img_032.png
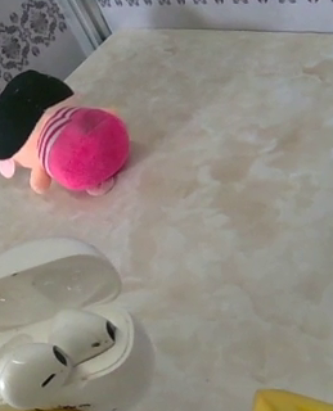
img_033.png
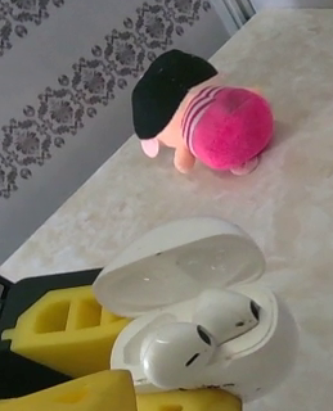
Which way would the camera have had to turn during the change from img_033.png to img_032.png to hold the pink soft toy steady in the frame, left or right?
Left
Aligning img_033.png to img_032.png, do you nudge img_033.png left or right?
Left
